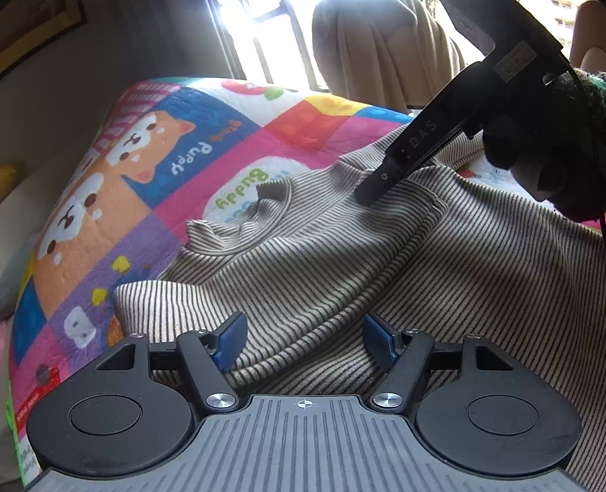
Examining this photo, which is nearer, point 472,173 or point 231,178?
point 472,173

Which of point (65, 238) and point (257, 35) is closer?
point (65, 238)

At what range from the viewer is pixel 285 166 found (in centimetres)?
35.1

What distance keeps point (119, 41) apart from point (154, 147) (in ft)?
3.197

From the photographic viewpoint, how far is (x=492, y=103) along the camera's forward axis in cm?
11.7

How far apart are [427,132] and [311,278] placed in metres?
0.100

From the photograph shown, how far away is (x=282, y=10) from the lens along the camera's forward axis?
1.998 metres

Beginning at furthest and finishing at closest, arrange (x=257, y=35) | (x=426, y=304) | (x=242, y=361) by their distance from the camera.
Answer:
1. (x=257, y=35)
2. (x=426, y=304)
3. (x=242, y=361)

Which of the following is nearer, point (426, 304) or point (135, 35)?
point (426, 304)

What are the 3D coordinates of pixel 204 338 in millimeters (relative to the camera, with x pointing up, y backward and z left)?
(-34, -98, 37)

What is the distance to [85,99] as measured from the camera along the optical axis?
772mm

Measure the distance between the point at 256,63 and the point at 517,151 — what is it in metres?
3.447

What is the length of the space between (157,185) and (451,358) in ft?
1.156

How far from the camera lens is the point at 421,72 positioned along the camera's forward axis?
82.1 cm

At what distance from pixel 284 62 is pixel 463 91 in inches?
122.90

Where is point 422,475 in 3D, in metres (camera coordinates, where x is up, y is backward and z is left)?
(-0.041, -0.036, -0.022)

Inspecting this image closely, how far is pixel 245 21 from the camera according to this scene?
2362mm

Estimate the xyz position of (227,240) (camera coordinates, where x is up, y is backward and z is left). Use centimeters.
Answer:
(0.8, -25.1, 6.9)

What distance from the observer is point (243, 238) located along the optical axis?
9.64 inches

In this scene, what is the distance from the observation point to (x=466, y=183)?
0.226m

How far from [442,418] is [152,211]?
339 millimetres

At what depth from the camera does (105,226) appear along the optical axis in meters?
0.285

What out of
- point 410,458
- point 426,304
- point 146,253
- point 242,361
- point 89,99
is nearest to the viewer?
point 410,458
